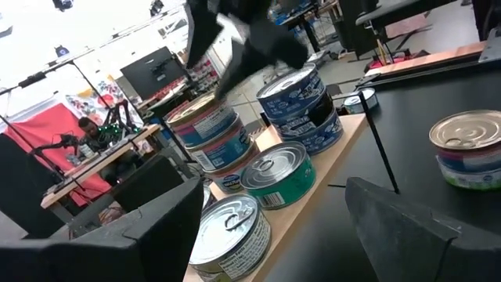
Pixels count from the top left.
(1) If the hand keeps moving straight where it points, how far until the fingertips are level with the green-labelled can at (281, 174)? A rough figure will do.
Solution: 144 millimetres
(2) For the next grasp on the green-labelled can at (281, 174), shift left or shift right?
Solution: Right
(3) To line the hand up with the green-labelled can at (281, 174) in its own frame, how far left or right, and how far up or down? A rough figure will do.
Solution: Right: 20 millimetres / down: 67 millimetres
